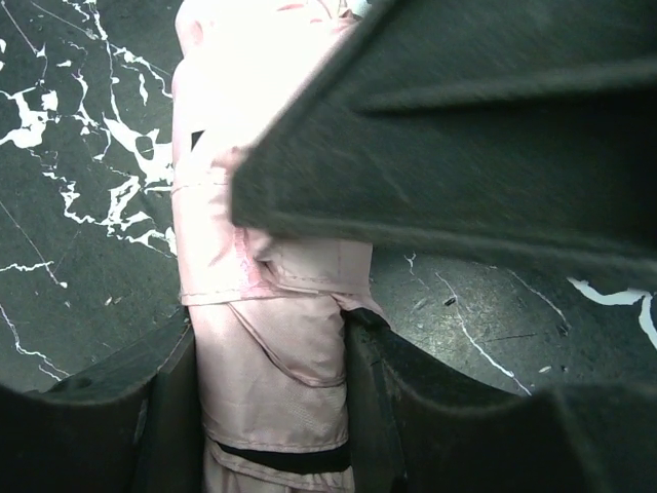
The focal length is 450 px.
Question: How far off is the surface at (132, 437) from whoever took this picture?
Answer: 6.3 cm

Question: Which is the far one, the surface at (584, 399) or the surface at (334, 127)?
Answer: The surface at (334, 127)

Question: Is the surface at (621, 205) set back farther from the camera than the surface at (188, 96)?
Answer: No

